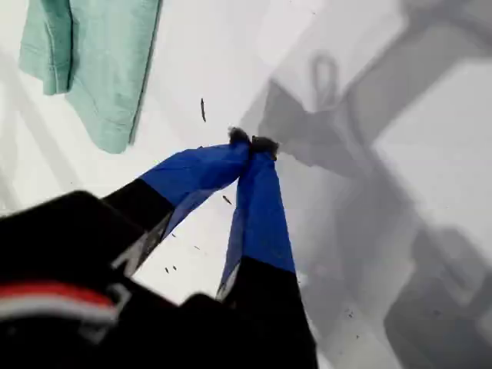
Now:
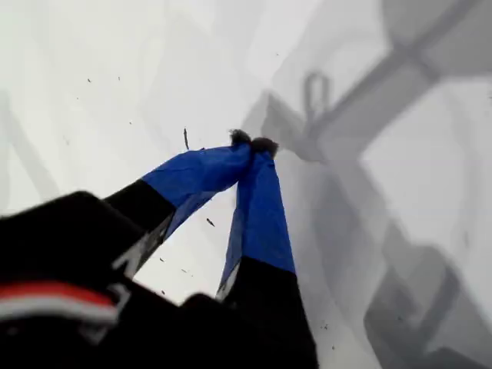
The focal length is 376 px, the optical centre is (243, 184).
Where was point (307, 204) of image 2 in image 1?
[334, 194]
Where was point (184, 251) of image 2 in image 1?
[197, 229]
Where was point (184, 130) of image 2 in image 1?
[201, 100]
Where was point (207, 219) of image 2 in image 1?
[224, 196]
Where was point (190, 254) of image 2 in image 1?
[203, 233]
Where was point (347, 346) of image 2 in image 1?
[365, 346]
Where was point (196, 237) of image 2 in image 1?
[211, 217]
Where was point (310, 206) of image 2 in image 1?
[338, 196]
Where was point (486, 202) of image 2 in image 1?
out of view
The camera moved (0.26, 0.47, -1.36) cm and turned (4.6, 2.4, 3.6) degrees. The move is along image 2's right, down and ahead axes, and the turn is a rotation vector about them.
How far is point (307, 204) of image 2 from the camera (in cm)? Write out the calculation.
Same point in image 1: (334, 194)
Lens distortion: small
With the camera's turn undone = (334, 194) rotated by (-4.6, -2.4, -3.6) degrees = (319, 219)
Parallax in y = 219 - 204 = 15 px
Pixels from centre = 219 - 184 = 35 px
Depth = (focal length * move down - pixels from centre * move ahead) / parallax = (376 * 0.47 - 35 * (-1.36)) / 15 = (176.72 - (-47.6)) / 15 = 224.32 / 15 = 15.0 cm
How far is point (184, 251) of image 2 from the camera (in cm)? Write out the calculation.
Same point in image 1: (197, 229)
Lens distortion: small
With the camera's turn undone = (197, 229) rotated by (-4.6, -2.4, -3.6) degrees = (184, 264)
Parallax in y = 264 - 251 = 13 px
Pixels from centre = 264 - 184 = 80 px
Depth = (focal length * move down - pixels from centre * move ahead) / parallax = (376 * 0.47 - 80 * (-1.36)) / 13 = (176.72 - (-108.8)) / 13 = 285.52 / 13 = 22.0 cm
